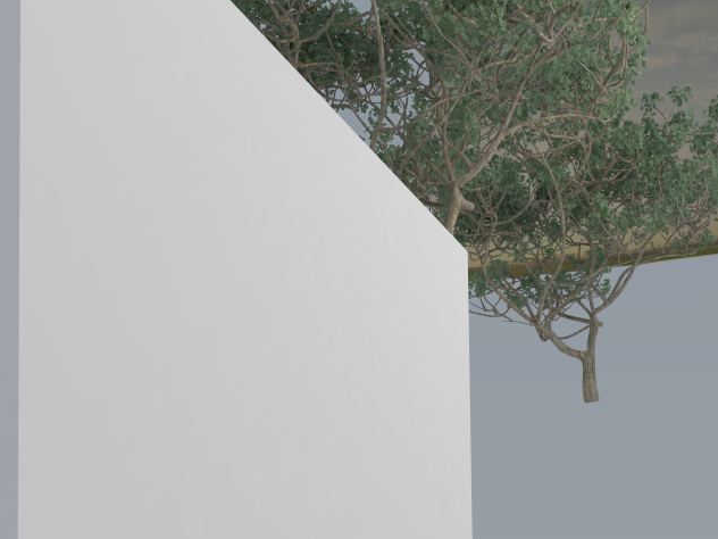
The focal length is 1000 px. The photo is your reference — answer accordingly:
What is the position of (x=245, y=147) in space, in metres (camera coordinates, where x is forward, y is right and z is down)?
(2.84, -0.31, -0.33)

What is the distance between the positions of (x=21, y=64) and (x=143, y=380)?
27.0 inches

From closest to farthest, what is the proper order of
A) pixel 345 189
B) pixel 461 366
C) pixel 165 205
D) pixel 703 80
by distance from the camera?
pixel 165 205
pixel 345 189
pixel 461 366
pixel 703 80

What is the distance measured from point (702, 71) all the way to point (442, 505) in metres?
15.8

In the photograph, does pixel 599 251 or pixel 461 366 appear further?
pixel 599 251

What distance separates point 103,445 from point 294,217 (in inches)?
51.7

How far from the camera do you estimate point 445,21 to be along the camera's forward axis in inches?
289

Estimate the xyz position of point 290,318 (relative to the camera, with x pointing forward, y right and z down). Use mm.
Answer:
(3063, -209, 151)

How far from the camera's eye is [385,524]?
3908 mm

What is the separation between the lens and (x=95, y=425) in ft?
6.50

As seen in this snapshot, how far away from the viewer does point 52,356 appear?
1.87m

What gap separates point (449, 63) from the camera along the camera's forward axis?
722cm

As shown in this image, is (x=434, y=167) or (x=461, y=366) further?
(x=434, y=167)

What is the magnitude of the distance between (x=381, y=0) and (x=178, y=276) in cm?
512

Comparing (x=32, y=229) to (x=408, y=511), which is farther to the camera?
(x=408, y=511)

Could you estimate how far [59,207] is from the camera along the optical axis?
6.37 ft

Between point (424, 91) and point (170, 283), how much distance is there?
7.07 m

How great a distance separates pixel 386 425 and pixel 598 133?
9480 mm

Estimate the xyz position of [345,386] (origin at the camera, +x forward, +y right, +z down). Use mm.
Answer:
(3542, -47, 412)

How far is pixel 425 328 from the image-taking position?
4774 mm

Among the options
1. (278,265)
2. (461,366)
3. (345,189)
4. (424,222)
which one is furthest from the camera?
(461,366)

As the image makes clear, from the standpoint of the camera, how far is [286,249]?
10.1 feet

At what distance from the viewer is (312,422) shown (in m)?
3.19
